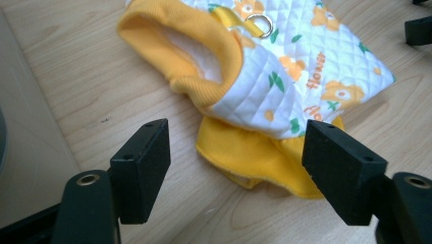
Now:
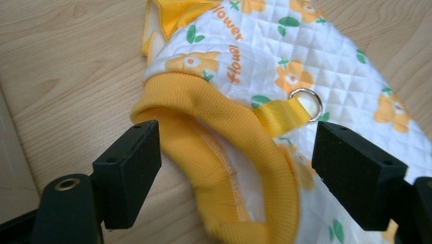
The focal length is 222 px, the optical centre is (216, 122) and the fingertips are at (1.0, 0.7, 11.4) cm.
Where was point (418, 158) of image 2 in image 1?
[347, 47]
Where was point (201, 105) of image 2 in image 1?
[169, 13]
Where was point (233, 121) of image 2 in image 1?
[195, 20]
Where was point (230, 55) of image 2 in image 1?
out of view
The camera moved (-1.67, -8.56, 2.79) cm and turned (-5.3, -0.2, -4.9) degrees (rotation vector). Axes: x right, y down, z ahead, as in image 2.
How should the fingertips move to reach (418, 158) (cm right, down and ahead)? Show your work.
Same point in image 1: (347, 47)
Lens distortion: small
With the camera's turn undone = (347, 47) rotated by (5.3, 0.2, 4.9) degrees = (360, 35)
Disparity in y = 35 - 158 = -123 px
Pixels from centre = 35 - 122 = -87 px
Depth = (focal length * move down - pixels from centre * move ahead) / disparity = (222 * (-8.56) - (-87) * 2.79) / (-123) = (-1900.32 - (-242.73)) / (-123) = -1657.59 / (-123) = 13.5 cm
Right of the camera = (x - centre x) * depth / focal length = (418 - 216) * 13.5 / 222 = 12.3 cm
Down from the camera = (y - centre y) * depth / focal length = (158 - 122) * 13.5 / 222 = 2.2 cm
Offset = (right, down, depth) - fingertips = (12.3, 2.2, 13.5) - (1.0, 0.7, 11.4) = (11.3, 1.5, 2.1) cm
If I closed now, would that point be between the fingertips? no
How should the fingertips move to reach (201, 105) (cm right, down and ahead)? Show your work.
Same point in image 1: (169, 13)
Lens distortion: small
With the camera's turn undone = (169, 13) rotated by (5.3, 0.2, 4.9) degrees = (178, -18)
Disparity in y = -18 - 105 = -123 px
Pixels from centre = -18 - 122 = -140 px
Depth = (focal length * move down - pixels from centre * move ahead) / disparity = (222 * (-8.56) - (-140) * 2.79) / (-123) = (-1900.32 - (-390.6)) / (-123) = -1509.72 / (-123) = 12.3 cm
Right of the camera = (x - centre x) * depth / focal length = (201 - 216) * 12.3 / 222 = -0.8 cm
Down from the camera = (y - centre y) * depth / focal length = (105 - 122) * 12.3 / 222 = -0.9 cm
Offset = (right, down, depth) - fingertips = (-0.8, -0.9, 12.3) - (1.0, 0.7, 11.4) = (-1.8, -1.6, 0.9) cm
If I closed now, would that point be between the fingertips? maybe
